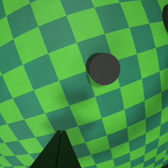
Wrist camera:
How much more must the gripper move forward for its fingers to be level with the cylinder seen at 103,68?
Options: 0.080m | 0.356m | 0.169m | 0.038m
0.080m
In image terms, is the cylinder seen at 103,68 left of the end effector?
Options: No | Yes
No
